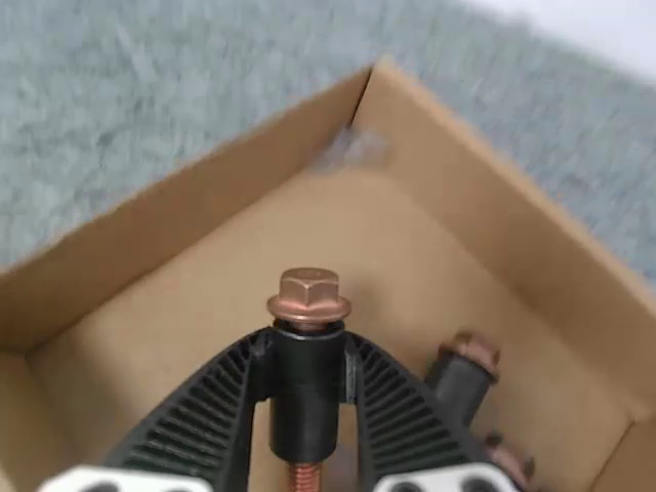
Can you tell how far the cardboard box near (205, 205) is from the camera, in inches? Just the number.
7.0

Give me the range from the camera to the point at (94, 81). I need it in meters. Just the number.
0.215

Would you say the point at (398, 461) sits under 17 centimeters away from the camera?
yes

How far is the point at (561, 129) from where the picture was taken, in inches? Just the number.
10.7

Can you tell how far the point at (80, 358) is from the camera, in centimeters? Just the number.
16.2

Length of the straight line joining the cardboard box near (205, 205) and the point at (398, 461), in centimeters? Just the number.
12.6

